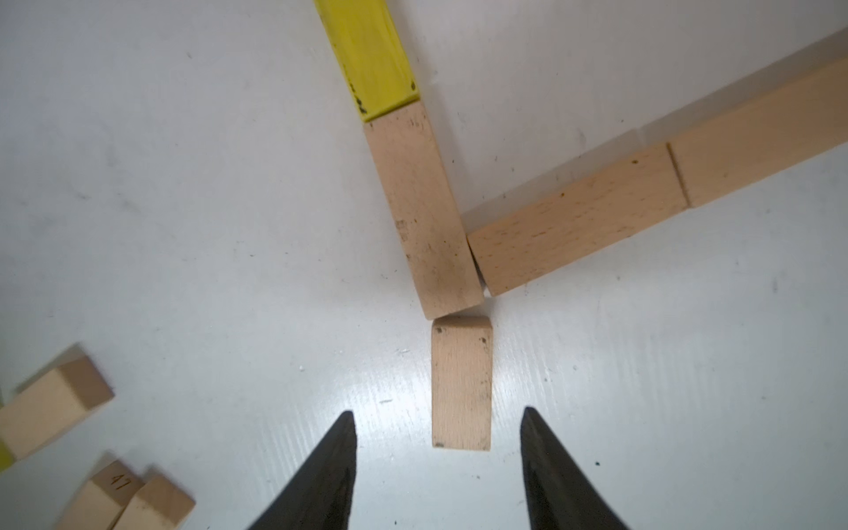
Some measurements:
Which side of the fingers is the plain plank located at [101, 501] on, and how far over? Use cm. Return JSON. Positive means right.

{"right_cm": -18.2}

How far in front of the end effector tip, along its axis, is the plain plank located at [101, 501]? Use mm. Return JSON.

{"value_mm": 28}

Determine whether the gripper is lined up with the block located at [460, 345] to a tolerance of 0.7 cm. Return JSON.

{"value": false}

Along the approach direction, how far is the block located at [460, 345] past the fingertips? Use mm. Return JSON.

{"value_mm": 48}

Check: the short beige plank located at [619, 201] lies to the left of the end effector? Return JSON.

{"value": false}

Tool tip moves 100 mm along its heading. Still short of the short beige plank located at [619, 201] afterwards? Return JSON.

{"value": false}

